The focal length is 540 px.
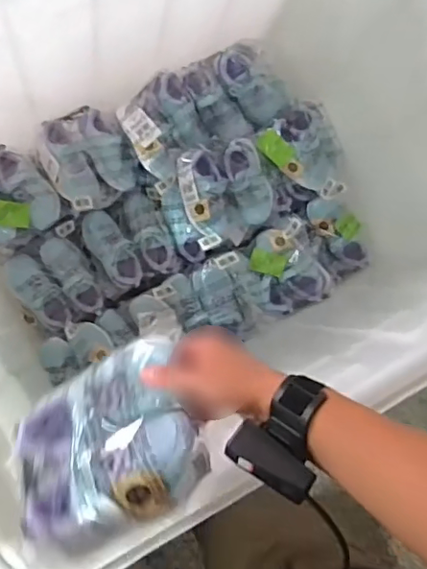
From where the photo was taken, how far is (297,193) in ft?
4.132

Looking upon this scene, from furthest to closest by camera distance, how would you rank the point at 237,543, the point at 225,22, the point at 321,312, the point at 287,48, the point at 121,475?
1. the point at 321,312
2. the point at 287,48
3. the point at 225,22
4. the point at 237,543
5. the point at 121,475

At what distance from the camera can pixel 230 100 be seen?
1.152 m

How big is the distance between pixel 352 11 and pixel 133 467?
3.025ft

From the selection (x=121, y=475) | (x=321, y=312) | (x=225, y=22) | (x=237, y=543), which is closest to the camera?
(x=121, y=475)

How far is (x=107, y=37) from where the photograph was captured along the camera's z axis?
915 mm

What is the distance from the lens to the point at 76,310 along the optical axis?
3.723 feet

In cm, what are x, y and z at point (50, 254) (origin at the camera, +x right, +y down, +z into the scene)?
(-35.0, -6.4, 111.7)

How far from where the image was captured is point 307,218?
126.3 centimetres

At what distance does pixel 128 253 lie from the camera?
115.6 cm

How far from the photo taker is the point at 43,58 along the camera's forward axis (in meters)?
0.857

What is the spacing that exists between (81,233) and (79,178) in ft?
0.468

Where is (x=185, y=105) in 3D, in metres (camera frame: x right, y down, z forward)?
(-0.060, -0.383, 1.122)

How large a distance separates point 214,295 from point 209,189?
22.7 cm

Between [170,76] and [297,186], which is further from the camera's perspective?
[297,186]

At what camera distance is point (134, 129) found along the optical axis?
3.604ft

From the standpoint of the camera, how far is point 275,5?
1114mm

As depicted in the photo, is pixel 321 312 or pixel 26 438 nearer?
pixel 26 438

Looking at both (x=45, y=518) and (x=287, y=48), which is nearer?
(x=45, y=518)

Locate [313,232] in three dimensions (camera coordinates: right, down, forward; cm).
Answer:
(22.4, -12.1, 125.5)

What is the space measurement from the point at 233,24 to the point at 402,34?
0.337 meters

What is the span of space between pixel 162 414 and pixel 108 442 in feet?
0.184

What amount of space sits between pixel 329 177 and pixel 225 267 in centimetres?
30.3
